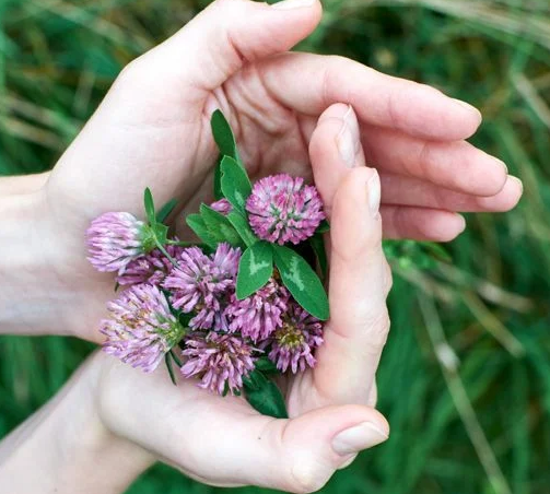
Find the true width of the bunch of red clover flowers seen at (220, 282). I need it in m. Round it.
0.08 m.

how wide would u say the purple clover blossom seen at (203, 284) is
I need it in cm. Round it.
3 cm.

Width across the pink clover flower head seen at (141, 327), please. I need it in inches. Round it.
1 in.

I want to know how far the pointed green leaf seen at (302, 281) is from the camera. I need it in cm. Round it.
37 cm.

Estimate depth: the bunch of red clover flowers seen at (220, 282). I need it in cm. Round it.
37 cm.

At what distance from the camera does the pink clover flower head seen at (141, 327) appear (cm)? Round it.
37 cm.

